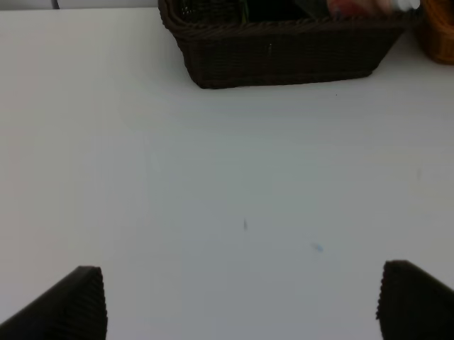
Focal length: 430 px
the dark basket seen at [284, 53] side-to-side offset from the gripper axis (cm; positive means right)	+5.9
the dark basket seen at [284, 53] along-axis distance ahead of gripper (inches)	15.8
